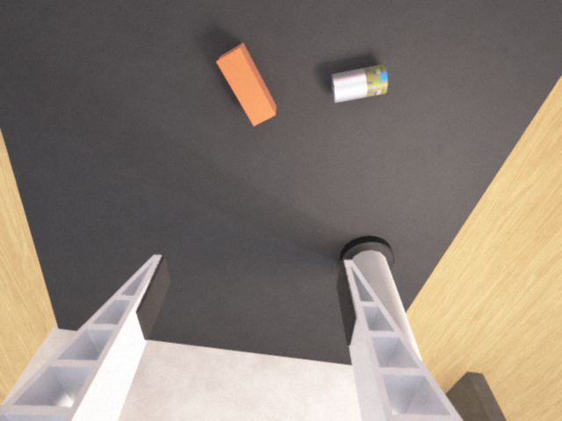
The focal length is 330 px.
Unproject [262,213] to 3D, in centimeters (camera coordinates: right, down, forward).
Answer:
(-2.9, 0.5, 52.6)

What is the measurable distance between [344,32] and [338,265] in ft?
1.216

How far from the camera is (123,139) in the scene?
1.495 feet

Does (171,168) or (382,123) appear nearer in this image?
(382,123)

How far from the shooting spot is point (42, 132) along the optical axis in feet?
1.481

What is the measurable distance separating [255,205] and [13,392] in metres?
0.557

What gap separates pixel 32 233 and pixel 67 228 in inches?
2.48

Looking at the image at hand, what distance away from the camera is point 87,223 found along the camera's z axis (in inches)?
21.23

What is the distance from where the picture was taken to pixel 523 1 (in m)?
0.361

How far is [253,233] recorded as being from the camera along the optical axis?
1.801 feet

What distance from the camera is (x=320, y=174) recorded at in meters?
0.484

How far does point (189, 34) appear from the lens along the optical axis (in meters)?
0.382

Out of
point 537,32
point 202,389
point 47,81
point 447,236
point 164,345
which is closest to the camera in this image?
point 537,32

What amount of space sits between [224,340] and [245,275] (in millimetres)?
209

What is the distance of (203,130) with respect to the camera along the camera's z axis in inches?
17.62

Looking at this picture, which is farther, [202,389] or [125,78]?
[202,389]

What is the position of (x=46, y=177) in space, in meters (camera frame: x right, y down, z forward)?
(-0.351, -0.049, 0.491)
